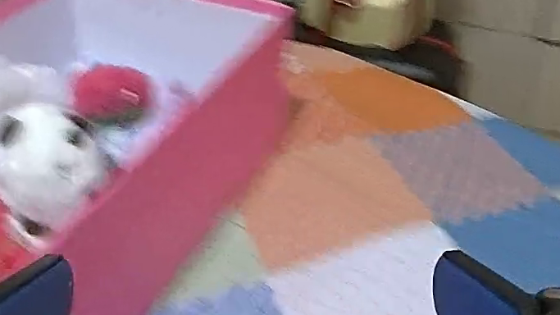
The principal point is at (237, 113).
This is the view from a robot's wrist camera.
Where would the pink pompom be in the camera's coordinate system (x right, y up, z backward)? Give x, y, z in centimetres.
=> (-9.4, 2.1, -39.6)
